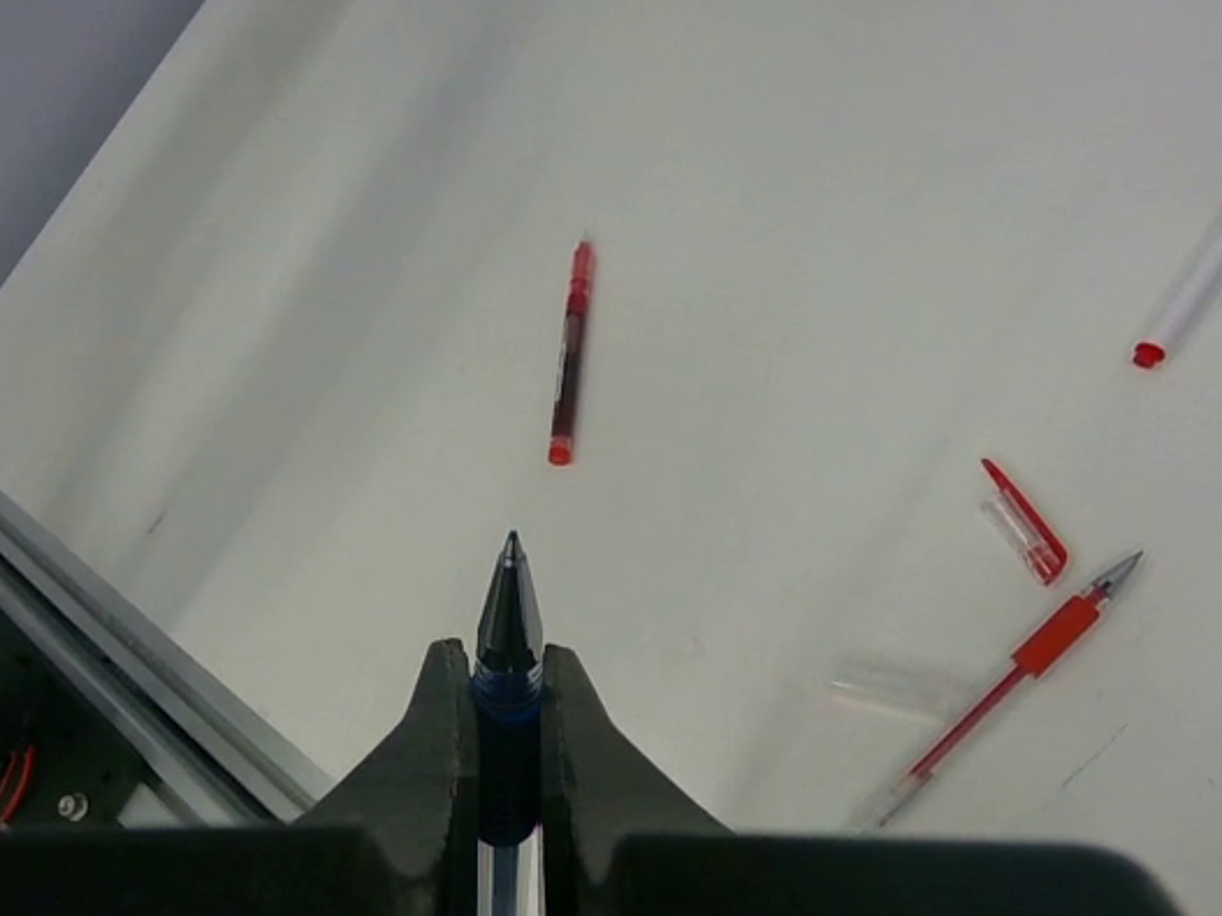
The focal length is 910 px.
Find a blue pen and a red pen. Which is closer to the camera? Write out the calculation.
Blue pen: at (506, 662), depth ~ 11.0 cm
Red pen: at (1079, 611), depth ~ 29.7 cm
Comparison: 11.0 < 29.7
Closer: blue pen
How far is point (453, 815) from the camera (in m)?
0.08
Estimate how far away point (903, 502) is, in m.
0.34
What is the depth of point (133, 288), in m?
0.58
